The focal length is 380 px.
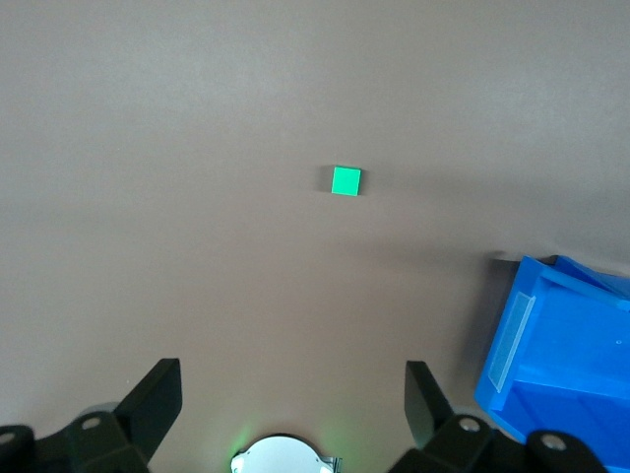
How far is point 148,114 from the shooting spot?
0.536 meters

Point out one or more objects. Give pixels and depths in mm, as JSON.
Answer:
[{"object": "green cube", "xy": [345, 181], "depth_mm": 522}, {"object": "bin", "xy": [512, 345], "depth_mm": 539}]

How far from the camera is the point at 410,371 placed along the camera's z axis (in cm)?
13.8

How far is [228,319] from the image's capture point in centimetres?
62.3

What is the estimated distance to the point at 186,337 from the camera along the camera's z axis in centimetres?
63.7

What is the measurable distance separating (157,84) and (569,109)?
560 mm

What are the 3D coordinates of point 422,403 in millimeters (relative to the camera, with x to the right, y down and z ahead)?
(34, 53, 123)

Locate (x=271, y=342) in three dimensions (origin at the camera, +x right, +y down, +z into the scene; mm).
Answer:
(-77, 168, 631)

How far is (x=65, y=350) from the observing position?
25.87 inches

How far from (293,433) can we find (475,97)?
0.621 meters

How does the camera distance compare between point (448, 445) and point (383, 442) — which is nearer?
point (448, 445)

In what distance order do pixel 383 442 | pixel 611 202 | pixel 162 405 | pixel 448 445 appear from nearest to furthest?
pixel 448 445 < pixel 162 405 < pixel 611 202 < pixel 383 442

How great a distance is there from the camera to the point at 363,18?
1.597 feet

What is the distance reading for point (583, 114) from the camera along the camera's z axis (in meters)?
0.506

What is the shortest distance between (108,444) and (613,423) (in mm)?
728

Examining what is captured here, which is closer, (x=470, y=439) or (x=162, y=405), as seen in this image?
(x=470, y=439)

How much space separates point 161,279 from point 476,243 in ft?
1.609

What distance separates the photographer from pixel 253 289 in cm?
60.5
